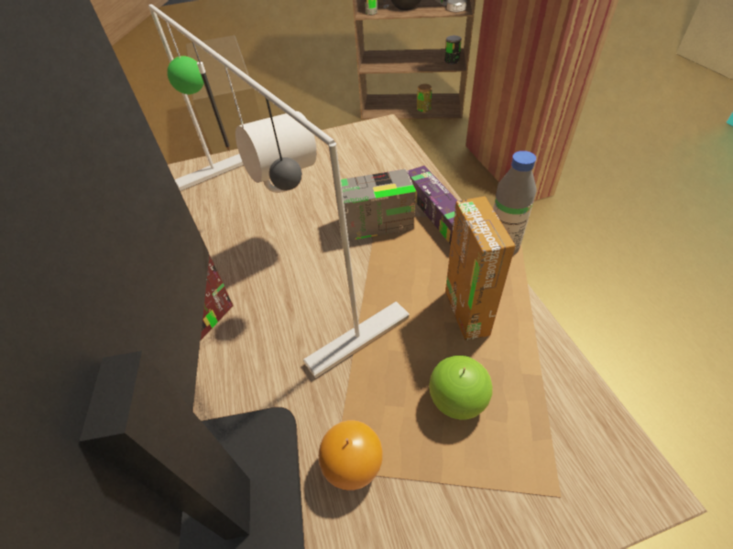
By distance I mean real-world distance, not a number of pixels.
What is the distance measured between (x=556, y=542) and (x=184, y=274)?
472 millimetres

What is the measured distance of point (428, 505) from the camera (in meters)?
0.461

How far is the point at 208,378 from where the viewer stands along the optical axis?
0.580m

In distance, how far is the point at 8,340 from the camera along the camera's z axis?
205 mm

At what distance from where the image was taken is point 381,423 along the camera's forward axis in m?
0.523

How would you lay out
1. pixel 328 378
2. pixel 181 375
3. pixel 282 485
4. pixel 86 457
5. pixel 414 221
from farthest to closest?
1. pixel 414 221
2. pixel 328 378
3. pixel 282 485
4. pixel 181 375
5. pixel 86 457

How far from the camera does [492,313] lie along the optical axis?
0.555 meters

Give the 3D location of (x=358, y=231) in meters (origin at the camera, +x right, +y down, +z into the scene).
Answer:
(-0.013, -0.074, 0.729)

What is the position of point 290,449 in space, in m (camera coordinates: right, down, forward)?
(-0.088, 0.204, 0.499)

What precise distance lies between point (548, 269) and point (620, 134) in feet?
3.353

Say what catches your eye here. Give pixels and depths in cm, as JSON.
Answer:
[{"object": "bottle", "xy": [516, 197], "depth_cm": 60.6}, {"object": "mug", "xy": [265, 149], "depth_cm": 57.2}, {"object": "ball", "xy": [285, 174], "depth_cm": 50.3}, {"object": "box", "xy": [477, 266], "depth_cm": 48.7}]

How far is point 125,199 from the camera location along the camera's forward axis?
0.350m

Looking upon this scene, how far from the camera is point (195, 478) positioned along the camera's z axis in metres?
0.330

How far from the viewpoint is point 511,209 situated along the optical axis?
62.2 cm

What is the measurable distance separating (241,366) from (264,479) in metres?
0.162

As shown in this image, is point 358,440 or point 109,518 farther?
point 358,440

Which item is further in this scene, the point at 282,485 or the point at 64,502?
the point at 282,485

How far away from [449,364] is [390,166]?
20.07 inches
